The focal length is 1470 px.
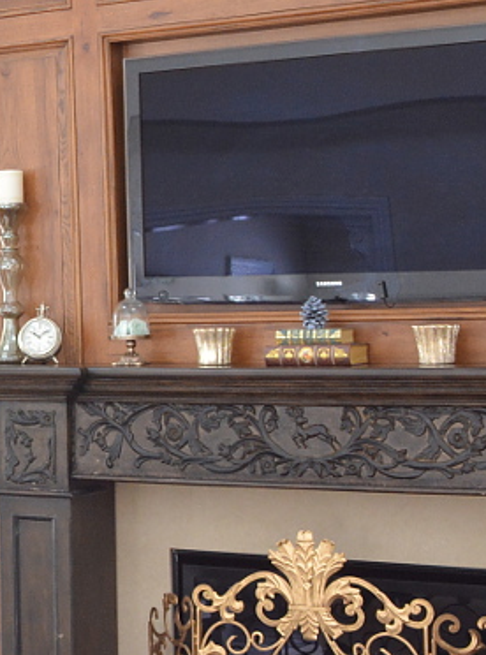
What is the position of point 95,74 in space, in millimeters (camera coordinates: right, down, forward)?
(-419, -721, 4134)

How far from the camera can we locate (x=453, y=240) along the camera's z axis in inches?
147

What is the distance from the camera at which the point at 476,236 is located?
3.70 meters

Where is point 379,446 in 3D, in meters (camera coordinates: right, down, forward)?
(0.33, 0.29, 3.70)

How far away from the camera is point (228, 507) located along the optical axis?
13.5 ft

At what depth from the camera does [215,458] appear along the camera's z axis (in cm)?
390

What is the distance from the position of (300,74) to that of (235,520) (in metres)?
1.23

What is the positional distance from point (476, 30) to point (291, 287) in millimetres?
816

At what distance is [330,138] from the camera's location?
3842 millimetres

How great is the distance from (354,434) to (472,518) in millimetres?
394

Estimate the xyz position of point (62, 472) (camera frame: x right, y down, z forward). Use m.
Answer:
(-0.50, 0.40, 4.09)

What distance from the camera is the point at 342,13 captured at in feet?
12.6

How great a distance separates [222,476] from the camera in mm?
3892

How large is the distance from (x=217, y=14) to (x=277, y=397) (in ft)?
3.47

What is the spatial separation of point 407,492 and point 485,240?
65 cm

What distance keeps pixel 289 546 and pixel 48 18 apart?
1.64m

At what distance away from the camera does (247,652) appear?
13.1ft

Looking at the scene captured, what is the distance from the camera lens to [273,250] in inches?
154
